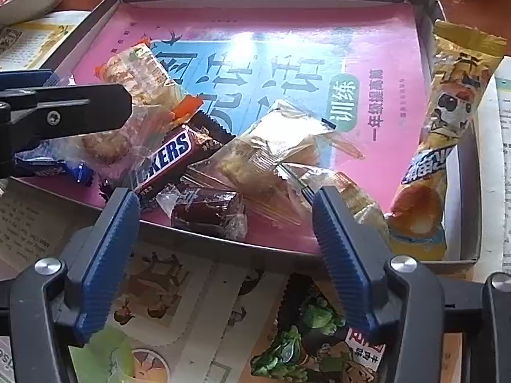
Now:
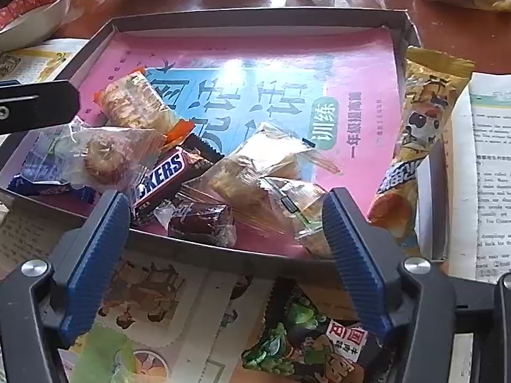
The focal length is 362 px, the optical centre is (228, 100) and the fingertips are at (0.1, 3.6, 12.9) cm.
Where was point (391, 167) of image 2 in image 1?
[417, 154]
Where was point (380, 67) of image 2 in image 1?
[402, 44]
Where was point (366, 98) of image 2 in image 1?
[388, 76]
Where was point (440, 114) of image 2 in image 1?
[473, 96]
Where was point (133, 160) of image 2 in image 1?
[136, 141]
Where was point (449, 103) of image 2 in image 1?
[481, 84]
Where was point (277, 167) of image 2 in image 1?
[295, 150]
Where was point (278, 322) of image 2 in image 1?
[292, 325]
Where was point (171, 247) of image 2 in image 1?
[175, 237]
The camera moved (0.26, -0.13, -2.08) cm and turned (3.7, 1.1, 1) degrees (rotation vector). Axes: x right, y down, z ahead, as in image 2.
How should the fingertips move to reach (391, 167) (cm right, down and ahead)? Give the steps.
In image 1: (417, 154)
Lens distortion: too large to triangulate
Depth by eye ≈ 16.8 cm
Right of the camera ≈ 8.2 cm
Down from the camera ≈ 3.4 cm
From the fingertips = (right, down, depth) - fingertips = (8.2, 3.4, 16.8) - (0.1, 3.6, 12.9) = (8.1, -0.2, 3.9) cm
Would closing now pinch that exact spot? no
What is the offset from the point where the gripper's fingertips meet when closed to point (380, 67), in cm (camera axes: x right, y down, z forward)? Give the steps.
In image 1: (402, 44)
Lens distortion: too large to triangulate
Depth by eye ≈ 26.7 cm
Right of the camera ≈ 12.0 cm
Down from the camera ≈ -2.6 cm
From the fingertips = (right, down, depth) - fingertips = (12.0, -2.6, 26.7) - (0.1, 3.6, 12.9) = (11.9, -6.2, 13.8) cm
Would closing now pinch that exact spot? no
